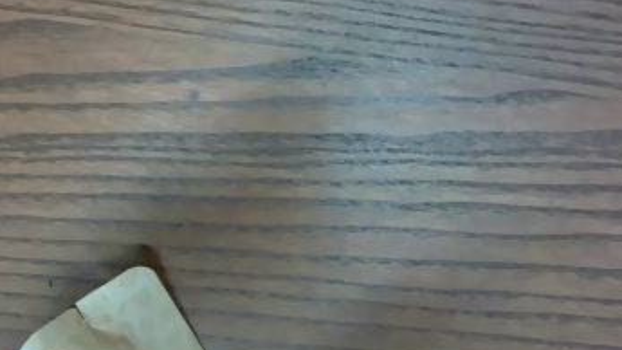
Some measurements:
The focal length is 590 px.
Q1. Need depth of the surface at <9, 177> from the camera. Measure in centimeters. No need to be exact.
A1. About 20 cm

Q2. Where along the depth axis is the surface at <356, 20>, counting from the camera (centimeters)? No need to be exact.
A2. About 20 cm

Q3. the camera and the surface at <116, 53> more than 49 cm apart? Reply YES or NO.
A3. NO

